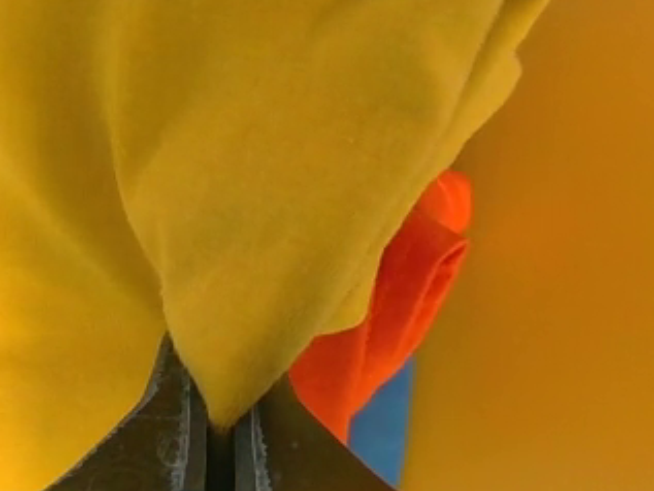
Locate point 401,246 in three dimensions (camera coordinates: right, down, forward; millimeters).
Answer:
(24, 0, 277)

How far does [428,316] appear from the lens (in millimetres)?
284

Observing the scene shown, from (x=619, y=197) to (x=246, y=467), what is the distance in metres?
0.244

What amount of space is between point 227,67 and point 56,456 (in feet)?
0.289

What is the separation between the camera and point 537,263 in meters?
0.321

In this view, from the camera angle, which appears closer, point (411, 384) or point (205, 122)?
point (205, 122)

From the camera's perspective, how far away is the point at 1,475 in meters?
0.160

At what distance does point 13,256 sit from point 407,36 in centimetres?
8.6

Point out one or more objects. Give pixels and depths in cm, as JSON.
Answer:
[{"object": "red-orange t-shirt", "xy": [403, 296], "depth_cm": 27.7}]

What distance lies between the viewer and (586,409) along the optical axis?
0.998 ft

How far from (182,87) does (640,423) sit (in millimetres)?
227

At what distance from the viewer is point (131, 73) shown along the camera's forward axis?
127mm

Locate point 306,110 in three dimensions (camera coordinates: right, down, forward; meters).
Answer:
(-0.003, -0.019, 0.117)

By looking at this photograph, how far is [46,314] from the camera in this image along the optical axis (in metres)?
0.153

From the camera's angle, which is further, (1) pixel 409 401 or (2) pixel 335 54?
(1) pixel 409 401

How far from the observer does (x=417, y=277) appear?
0.274m

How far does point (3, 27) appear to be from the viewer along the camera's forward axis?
136 millimetres

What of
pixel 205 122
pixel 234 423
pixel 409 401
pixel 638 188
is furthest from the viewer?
pixel 409 401
